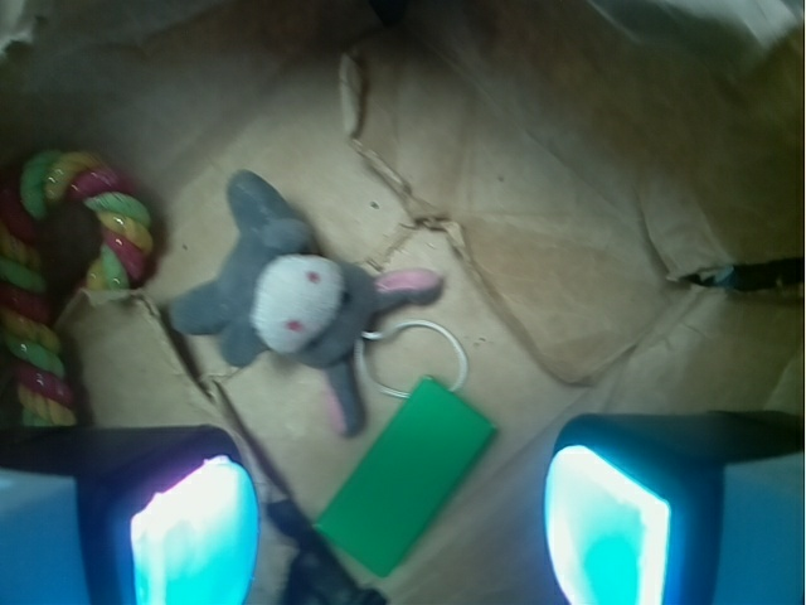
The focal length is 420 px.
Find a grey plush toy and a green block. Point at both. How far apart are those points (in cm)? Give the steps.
Grey plush toy: pixel (290, 301), depth ≈ 12.0 cm
Green block: pixel (435, 440), depth ≈ 13.3 cm
Gap in the image plane ≈ 6.2 cm
Depth gap = 13.3 - 12.0 = 1.3 cm
Total distance = √(gap in the image plane² + depth gap²) = √(6.2² + 1.3²) = 6.3 cm
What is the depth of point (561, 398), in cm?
14.3
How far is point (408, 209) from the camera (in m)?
0.16
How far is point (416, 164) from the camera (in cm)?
15.3
